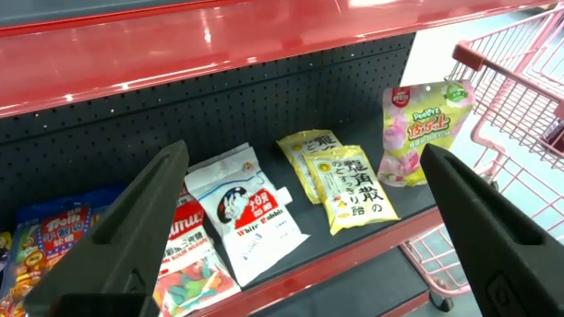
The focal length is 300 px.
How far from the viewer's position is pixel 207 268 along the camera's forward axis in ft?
1.521

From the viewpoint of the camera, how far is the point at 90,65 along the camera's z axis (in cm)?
16.5

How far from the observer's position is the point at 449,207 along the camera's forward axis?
0.111 metres

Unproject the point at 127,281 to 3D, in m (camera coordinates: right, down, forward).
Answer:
(-0.040, 0.032, 0.077)

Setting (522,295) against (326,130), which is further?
(326,130)

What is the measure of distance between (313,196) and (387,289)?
0.478 metres

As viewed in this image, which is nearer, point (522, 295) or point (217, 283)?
point (522, 295)

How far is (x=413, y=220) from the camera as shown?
22.21 inches

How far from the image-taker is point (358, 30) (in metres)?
0.217

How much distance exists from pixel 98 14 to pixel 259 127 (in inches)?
19.29

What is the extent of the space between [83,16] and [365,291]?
900mm

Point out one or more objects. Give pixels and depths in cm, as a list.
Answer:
- pink-green pouch (418, 129): 53.9 cm
- white bag (247, 221): 50.5 cm

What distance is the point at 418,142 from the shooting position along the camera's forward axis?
552mm

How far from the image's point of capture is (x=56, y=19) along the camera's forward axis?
15.4 cm

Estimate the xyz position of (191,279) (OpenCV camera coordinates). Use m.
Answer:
(-0.136, 0.184, 0.454)

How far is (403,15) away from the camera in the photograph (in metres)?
0.227

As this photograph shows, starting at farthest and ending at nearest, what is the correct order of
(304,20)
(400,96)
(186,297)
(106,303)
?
(400,96) → (186,297) → (304,20) → (106,303)

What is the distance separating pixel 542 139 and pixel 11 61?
0.703 meters
